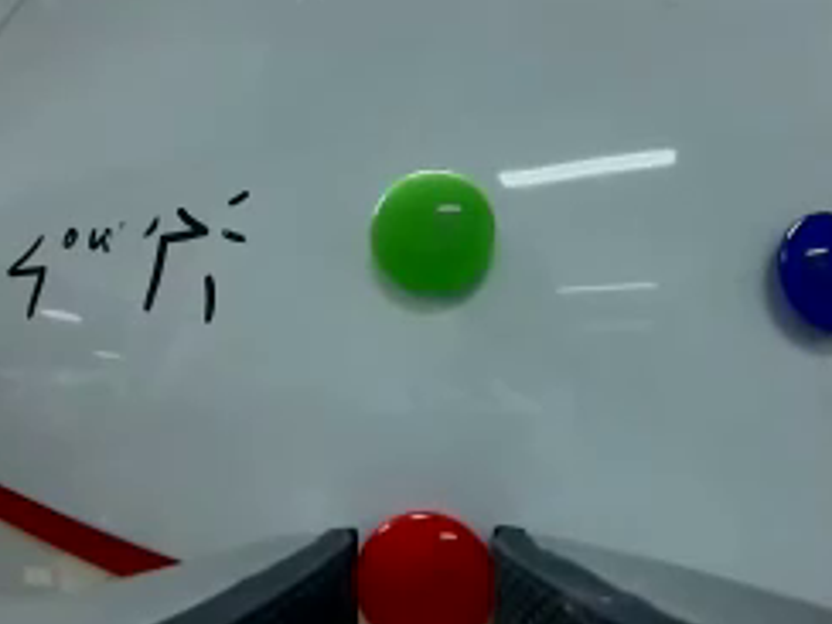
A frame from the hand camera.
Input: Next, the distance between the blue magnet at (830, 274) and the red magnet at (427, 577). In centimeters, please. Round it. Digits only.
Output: 11
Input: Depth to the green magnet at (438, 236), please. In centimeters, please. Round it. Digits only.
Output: 12
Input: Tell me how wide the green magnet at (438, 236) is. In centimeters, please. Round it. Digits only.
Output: 3
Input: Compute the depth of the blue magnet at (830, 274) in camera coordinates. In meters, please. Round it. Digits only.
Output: 0.10
